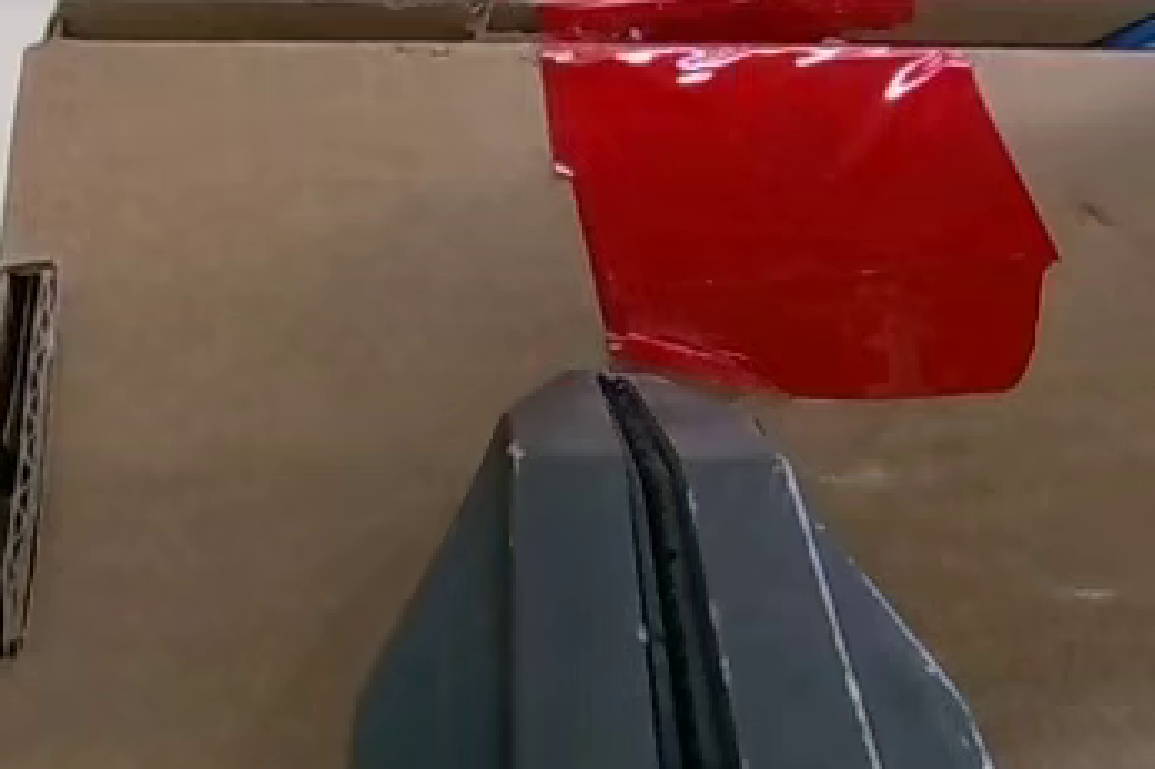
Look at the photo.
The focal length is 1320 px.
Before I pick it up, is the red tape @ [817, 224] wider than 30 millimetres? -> Yes
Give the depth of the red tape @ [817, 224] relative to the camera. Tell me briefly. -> Depth: 119 millimetres.
